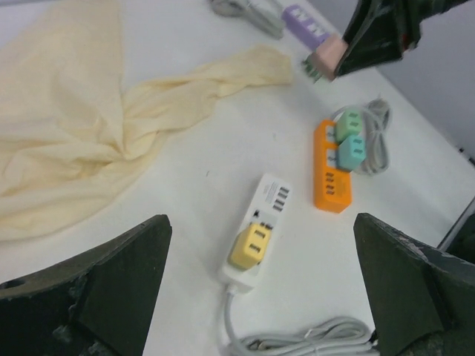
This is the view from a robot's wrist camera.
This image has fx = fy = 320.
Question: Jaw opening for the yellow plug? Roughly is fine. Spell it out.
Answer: Three centimetres.

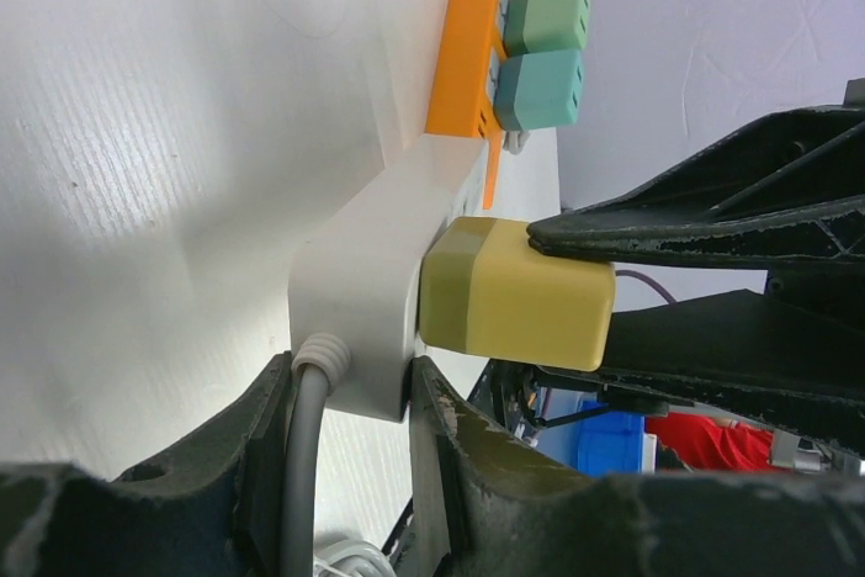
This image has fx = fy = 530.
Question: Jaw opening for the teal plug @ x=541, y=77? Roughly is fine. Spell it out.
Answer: Five centimetres.

